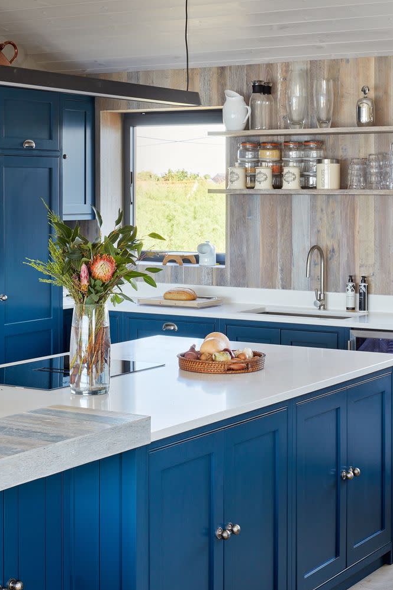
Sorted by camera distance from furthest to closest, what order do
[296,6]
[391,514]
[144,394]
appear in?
[296,6] > [391,514] > [144,394]

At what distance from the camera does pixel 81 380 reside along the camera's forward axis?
321 cm

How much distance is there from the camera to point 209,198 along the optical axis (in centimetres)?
646

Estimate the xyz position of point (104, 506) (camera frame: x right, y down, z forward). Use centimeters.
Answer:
(-26, 59, 277)

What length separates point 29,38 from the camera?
619cm

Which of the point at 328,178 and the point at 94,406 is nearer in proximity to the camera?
the point at 94,406

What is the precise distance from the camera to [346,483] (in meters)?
3.81

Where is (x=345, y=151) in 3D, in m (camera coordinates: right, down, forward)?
(0.85, -0.82, 5.84)

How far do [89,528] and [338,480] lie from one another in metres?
1.27

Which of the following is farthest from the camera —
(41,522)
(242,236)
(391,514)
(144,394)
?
(242,236)

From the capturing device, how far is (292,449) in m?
3.47

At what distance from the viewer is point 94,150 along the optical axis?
6.63m

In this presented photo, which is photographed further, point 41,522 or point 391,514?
point 391,514

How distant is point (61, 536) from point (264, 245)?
11.9 ft

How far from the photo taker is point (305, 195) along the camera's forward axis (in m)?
5.98

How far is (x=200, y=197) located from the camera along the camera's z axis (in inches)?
257

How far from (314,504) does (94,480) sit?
3.59 feet

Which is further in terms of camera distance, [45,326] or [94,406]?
[45,326]

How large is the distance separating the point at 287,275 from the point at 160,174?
3.94ft

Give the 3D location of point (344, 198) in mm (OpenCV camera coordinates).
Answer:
(860, -557, 5895)

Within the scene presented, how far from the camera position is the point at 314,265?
6.03 meters

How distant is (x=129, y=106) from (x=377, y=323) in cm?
233

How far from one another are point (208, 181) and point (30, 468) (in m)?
4.32
